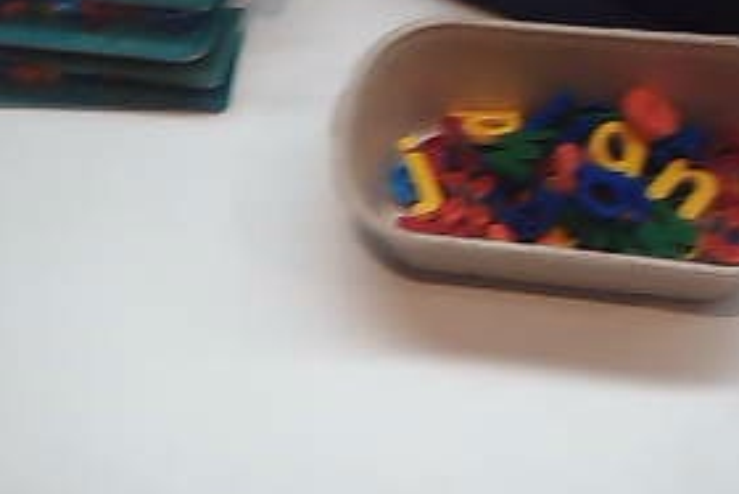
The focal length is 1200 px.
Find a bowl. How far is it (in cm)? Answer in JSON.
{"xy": [579, 252], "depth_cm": 43.7}
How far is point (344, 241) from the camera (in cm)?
50.8
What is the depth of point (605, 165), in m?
0.488
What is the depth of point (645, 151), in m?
0.497
